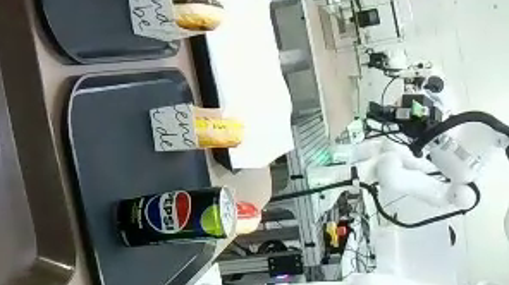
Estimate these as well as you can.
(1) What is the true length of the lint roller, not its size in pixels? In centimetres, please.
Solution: No lint roller in this image
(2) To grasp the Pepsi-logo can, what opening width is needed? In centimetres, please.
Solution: 4.6
